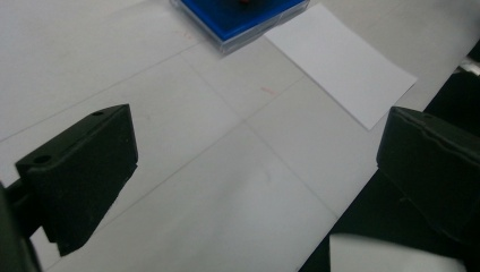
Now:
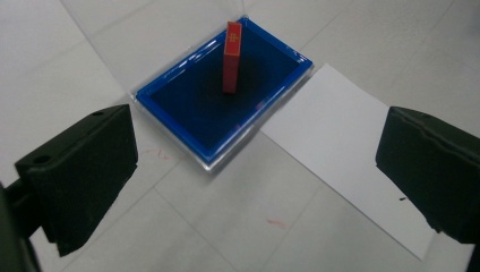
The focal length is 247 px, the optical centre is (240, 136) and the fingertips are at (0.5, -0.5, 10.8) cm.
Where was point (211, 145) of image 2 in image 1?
[226, 29]
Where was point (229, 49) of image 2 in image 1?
out of view
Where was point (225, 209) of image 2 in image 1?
[232, 75]
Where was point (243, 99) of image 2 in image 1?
[253, 8]
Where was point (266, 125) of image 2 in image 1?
[269, 32]
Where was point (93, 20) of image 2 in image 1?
out of view
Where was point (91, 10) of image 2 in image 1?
out of view
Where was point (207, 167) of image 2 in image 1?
[222, 42]
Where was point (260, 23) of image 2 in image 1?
out of view
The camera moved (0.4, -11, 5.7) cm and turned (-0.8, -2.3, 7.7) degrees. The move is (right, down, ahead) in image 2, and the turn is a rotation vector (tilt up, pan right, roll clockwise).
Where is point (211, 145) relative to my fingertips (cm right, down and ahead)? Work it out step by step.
Same point in image 1: (226, 29)
Lens distortion: small
Corrected for the turn = (226, 29) rotated by (0.8, 2.3, -7.7) degrees = (221, 27)
Shift in y = 27 − 145 = -118 px
Pixels from centre = 27 − 136 = -109 px
Depth = (focal length × move down − pixels from centre × move ahead) / shift = (247 × (-11) − (-109) × 5.7) / (-118) = (-2717 − (-621.3)) / (-118) = -2095.7 / (-118) = 17.8 cm
Right of the camera = (x − centre x) × depth / focal length = (211 − 240) × 17.8 / 247 = -2.1 cm
Down from the camera = (y − centre y) × depth / focal length = (145 − 136) × 17.8 / 247 = 0.6 cm
From the fingertips = (right, down, depth) − fingertips = (-2.1, 0.6, 17.8) − (0.5, -0.5, 10.8) = (-2.6, 1.1, 7.0) cm
Between the fingers? no
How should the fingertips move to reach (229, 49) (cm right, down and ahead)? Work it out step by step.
Same point in image 1: out of view, so can't triangulate
Estimated depth ≈ 16.4 cm
Right of the camera = (x − centre x) × depth / focal length = (229 − 240) × 16.4 / 247 = -0.7 cm
Down from the camera = (y − centre y) × depth / focal length = (49 − 136) × 16.4 / 247 = -5.8 cm
From the fingertips = (right, down, depth) − fingertips = (-0.7, -5.8, 16.4) − (0.5, -0.5, 10.8) = (-1.2, -5.3, 5.6) cm
Between the fingers? no
